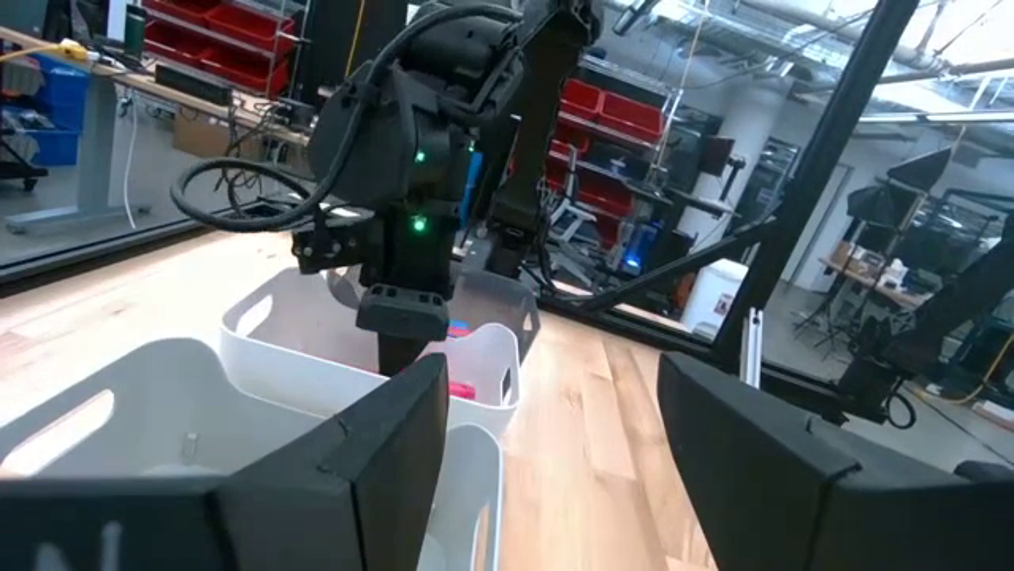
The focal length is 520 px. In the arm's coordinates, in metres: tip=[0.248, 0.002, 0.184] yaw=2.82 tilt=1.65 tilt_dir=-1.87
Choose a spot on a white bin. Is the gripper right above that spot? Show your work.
White bin: pixel (287, 330)
Spot straight below the gripper: below the image
Gap right in the image: about -0.146 m
Gap up in the image: about 0.284 m
Image right, in the arm's axes = (cos(yaw), sin(yaw)) = (cos(2.82), sin(2.82)) = (-0.949, 0.316)
Image up, in the arm's axes = (-sin(yaw), cos(yaw)) = (-0.316, -0.949)
Move = gap right * image right + gap up * image up = -0.146 * (-0.949, 0.316) + 0.284 * (-0.316, -0.949) = (0.049, -0.316) m
Goal = tip + move = (0.248, 0.002) + (0.049, -0.316) = (0.297, -0.314) m
Distance to move = sqrt(0.049^2 + (-0.316)^2) = 0.320 m
Lined up (within 0.02 m)? 0.320 >= 0.02, so no
